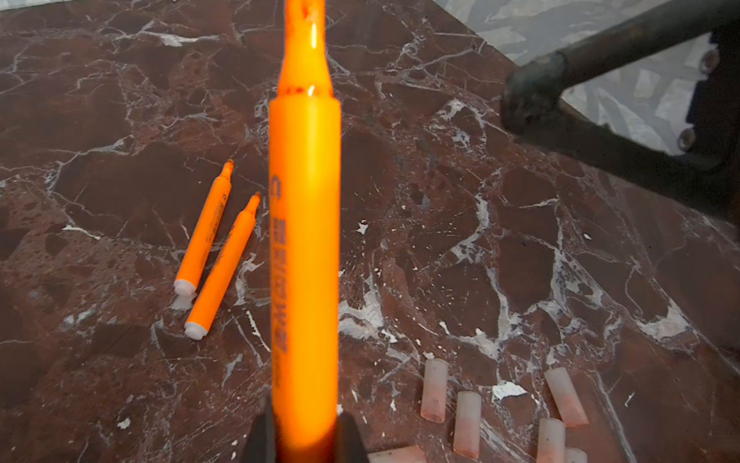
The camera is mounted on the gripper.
- Along the viewing direction, how far away is the spot at pixel 200,377? Tell me briefly.
- 9.0 inches or so.
- Along the viewing direction, how far away is the spot at pixel 383,143? Tell me briefly.
- 16.1 inches or so.
- Along the viewing direction, how far away is the spot at pixel 444,30? Tell me briefly.
- 23.2 inches or so.
